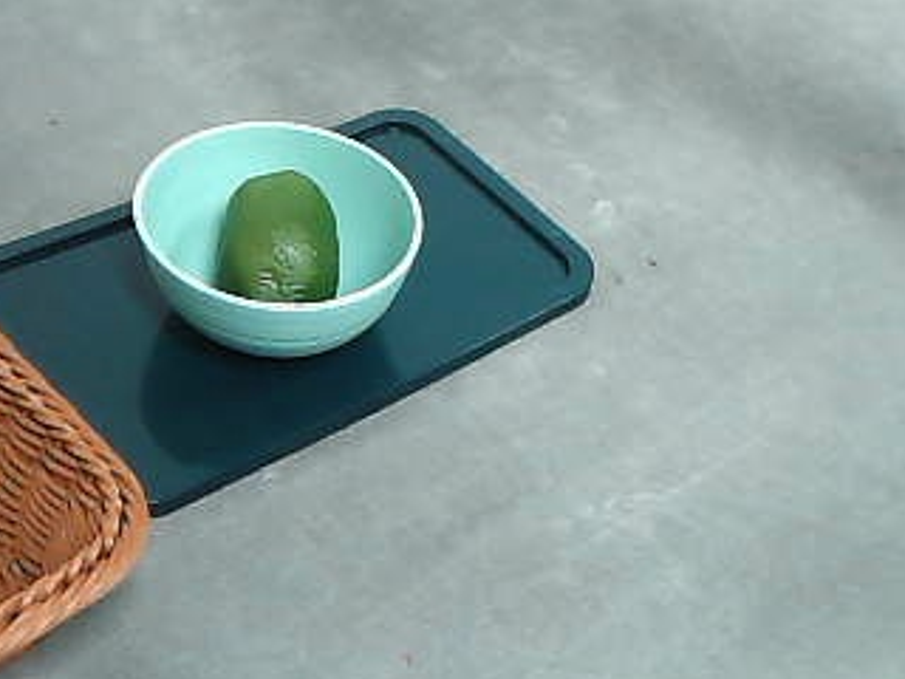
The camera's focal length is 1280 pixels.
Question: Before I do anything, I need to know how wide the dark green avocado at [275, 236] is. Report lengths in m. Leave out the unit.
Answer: 0.049

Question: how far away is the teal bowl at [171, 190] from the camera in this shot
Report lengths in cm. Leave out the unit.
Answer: 54.6

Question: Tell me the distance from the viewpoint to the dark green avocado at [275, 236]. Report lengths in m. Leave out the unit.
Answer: 0.541

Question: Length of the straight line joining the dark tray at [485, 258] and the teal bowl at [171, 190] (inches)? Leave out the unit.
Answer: 6.1

